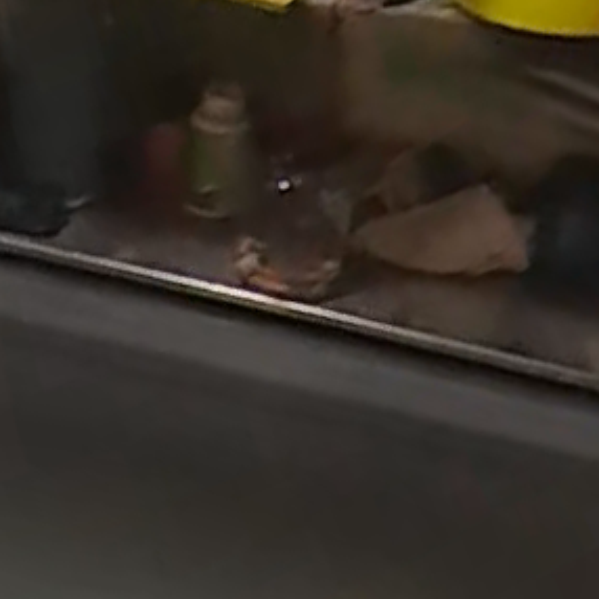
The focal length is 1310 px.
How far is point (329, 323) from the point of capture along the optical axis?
98.0cm

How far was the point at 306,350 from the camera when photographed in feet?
3.153

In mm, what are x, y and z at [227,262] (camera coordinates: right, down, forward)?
(-55, -28, 994)

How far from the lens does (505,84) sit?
1031mm

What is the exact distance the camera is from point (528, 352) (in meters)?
0.994

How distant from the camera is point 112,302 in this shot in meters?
0.969

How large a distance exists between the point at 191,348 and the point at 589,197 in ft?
1.161

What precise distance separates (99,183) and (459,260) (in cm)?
30.1

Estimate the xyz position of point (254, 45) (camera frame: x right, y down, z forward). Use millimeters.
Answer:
(-35, -197, 1012)

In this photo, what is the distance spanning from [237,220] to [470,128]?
7.93 inches

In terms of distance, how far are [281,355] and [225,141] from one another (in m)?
0.200

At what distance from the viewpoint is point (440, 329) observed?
100.4 centimetres

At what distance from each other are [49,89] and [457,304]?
1.204ft

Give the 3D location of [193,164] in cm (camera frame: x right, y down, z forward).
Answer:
(-8.6, -11.0, 106.0)

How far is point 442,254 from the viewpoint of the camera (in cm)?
106.7

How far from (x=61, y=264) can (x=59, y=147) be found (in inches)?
4.48

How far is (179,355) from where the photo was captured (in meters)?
0.943

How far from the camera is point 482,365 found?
0.968 meters
